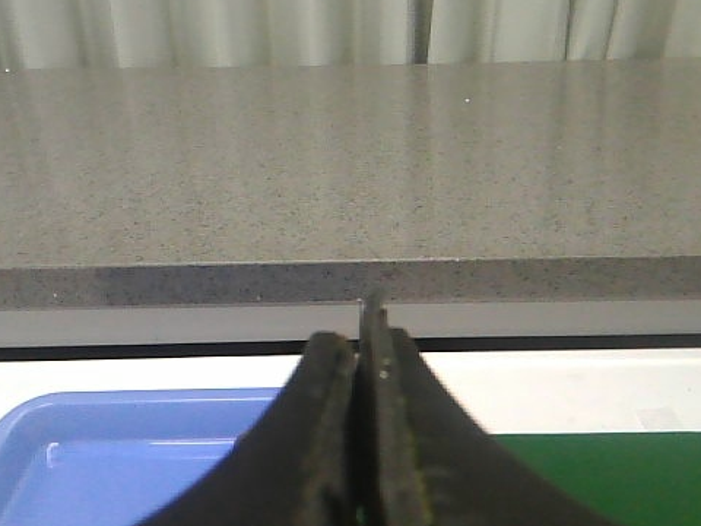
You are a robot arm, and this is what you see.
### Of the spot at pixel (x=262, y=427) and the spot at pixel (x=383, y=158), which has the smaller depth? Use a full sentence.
Between the spot at pixel (x=262, y=427) and the spot at pixel (x=383, y=158), the one closer to the camera is the spot at pixel (x=262, y=427).

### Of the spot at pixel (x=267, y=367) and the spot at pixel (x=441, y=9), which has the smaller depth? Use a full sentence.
Between the spot at pixel (x=267, y=367) and the spot at pixel (x=441, y=9), the one closer to the camera is the spot at pixel (x=267, y=367).

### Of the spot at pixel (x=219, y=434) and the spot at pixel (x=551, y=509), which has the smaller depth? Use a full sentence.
Between the spot at pixel (x=219, y=434) and the spot at pixel (x=551, y=509), the one closer to the camera is the spot at pixel (x=551, y=509).

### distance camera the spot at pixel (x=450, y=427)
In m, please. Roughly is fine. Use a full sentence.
The photo places the spot at pixel (x=450, y=427) at a depth of 0.09 metres.

